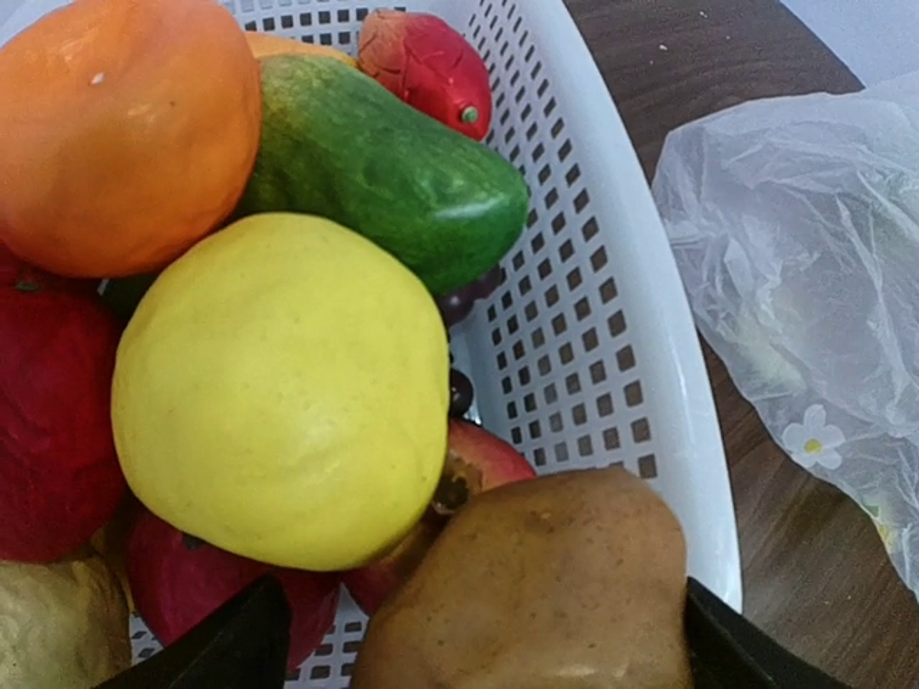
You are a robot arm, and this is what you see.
Question: lateral delta fingertips to the bag near [786, 197]
(in centimetres)
Answer: Right by 11.2 cm.

Question: Which direction, left or right, aligns the end effector with the red fruit near [62, 481]?
Answer: Left.

Question: Please tell me if, in the camera image, the end effector must shift up or down to be aimed at the bag near [786, 197].
Answer: Up.

Question: pointing at the yellow-green fruit near [282, 386]: required horizontal and vertical move
(in centimetres)
Answer: Left by 3.0 cm; up by 5.4 cm.

